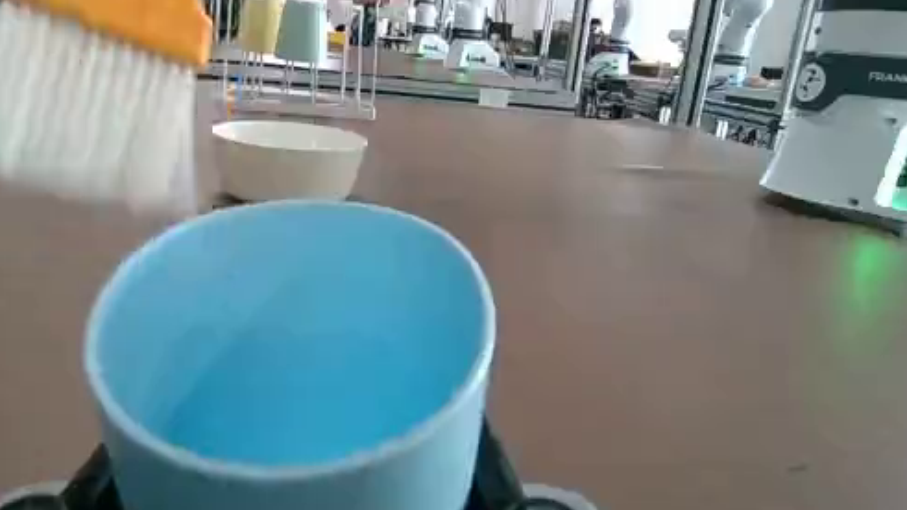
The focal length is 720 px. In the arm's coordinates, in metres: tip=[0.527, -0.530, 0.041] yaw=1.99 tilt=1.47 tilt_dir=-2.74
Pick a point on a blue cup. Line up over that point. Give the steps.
Blue cup: pixel (294, 405)
Where the gripper would land: (310, 434)
Error right in the picture ≈ -0.004 m
Error up in the picture ≈ -0.005 m (measured parallel to the ground, though from here the point appears above the landing spot)
Picture right, in the arm's axes = (cos(yaw), sin(yaw)) = (cos(1.99), sin(1.99)) = (-0.407, 0.913)
Picture up, in the arm's axes = (-sin(yaw), cos(yaw)) = (-0.913, -0.407)
Move = error right × picture right + error up × picture up = -0.004 × (-0.407, 0.913) + (-0.005) × (-0.913, -0.407) = (0.006, -0.002) m
Target = tip + move = (0.527, -0.530) + (0.006, -0.002) = (0.533, -0.532) m
Distance to move = √(0.006² + (-0.002)²) = 0.006 m
Lined up before moving (within 0.02 m)? 0.006 < 0.02, so yes
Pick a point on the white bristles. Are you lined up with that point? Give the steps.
White bristles: pixel (80, 109)
Where the gripper would land: (310, 434)
Error right in the picture ≈ -0.066 m
Error up in the picture ≈ 0.041 m
Picture right, in the arm's axes = (cos(yaw), sin(yaw)) = (cos(1.99), sin(1.99)) = (-0.407, 0.913)
Picture up, in the arm's axes = (-sin(yaw), cos(yaw)) = (-0.913, -0.407)
Move = error right × picture right + error up × picture up = -0.066 × (-0.407, 0.913) + 0.041 × (-0.913, -0.407) = (-0.011, -0.077) m
Target = tip + move = (0.527, -0.530) + (-0.011, -0.077) = (0.516, -0.607) m
Distance to move = √((-0.011)² + (-0.077)²) = 0.078 m
Lined up (within 0.02 m)? 0.078 ≥ 0.02, so no
